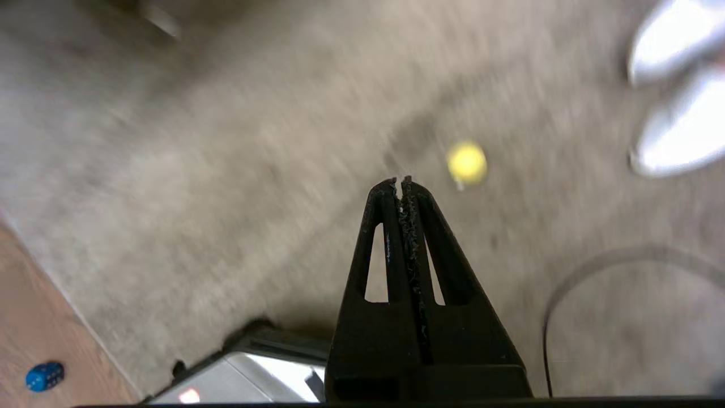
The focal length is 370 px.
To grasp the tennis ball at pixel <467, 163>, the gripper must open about 64 mm.
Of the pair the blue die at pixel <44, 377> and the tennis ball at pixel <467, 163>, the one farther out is the blue die.
